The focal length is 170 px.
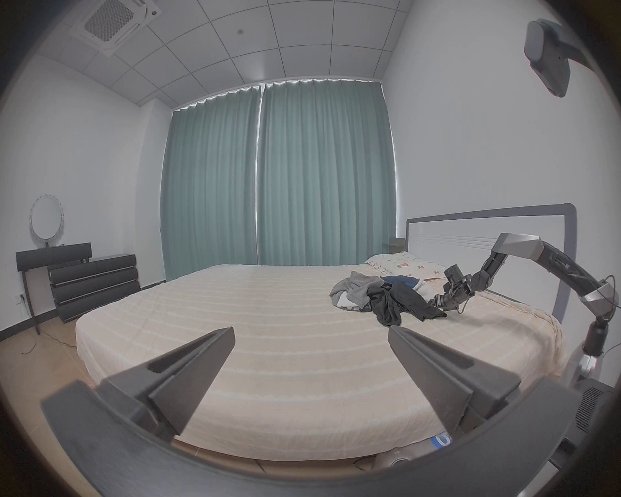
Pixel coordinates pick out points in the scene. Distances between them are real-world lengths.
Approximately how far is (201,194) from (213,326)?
6.841 feet

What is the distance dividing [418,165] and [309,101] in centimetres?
161.5

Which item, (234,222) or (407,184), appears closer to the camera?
(407,184)

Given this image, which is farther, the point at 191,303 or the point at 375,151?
the point at 375,151

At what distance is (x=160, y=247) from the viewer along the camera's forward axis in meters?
2.058

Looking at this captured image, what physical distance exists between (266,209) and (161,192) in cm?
180.5

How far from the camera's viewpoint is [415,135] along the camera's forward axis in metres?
1.251

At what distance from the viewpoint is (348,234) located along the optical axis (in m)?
1.943

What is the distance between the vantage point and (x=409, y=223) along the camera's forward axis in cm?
152.1

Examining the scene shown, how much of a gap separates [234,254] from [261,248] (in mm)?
382

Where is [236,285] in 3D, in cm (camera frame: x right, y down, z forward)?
(-46.7, 23.8, 100.0)

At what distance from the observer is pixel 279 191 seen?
1.924 metres

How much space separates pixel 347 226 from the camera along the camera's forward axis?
193.4 centimetres

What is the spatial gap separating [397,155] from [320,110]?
1139 mm

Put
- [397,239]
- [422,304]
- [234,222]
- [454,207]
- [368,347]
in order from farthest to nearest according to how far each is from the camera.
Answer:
[234,222] → [397,239] → [454,207] → [422,304] → [368,347]

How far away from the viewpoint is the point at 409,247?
1.516 m

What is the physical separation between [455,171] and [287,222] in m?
1.689

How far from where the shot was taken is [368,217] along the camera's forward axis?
193.4cm

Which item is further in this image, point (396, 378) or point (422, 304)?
point (422, 304)

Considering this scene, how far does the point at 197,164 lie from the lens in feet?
6.325

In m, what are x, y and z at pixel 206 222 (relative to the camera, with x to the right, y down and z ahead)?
(-1.379, -0.345, 2.006)

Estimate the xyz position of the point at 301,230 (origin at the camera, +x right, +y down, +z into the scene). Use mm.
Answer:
(-99, -205, 1958)

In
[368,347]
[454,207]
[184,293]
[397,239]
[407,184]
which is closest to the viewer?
[368,347]
